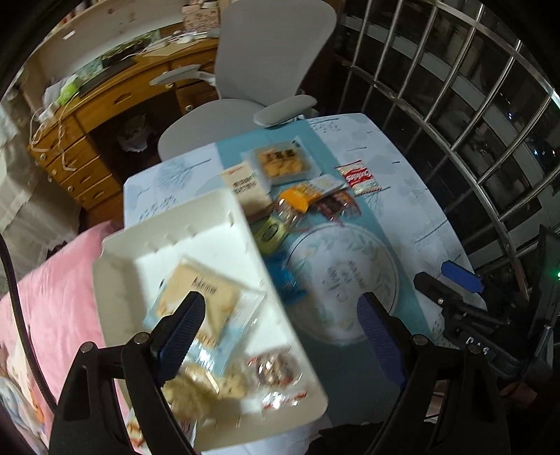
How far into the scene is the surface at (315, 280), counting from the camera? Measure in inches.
That's 12.9 in.
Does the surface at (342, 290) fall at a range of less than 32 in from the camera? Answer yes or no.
Yes
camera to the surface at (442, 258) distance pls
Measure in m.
Somewhere near 0.358 m.
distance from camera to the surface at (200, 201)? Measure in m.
It's 0.281 m away.
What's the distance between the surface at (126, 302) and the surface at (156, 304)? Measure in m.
Somewhere around 0.073 m.
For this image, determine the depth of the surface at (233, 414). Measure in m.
Around 0.234 m.
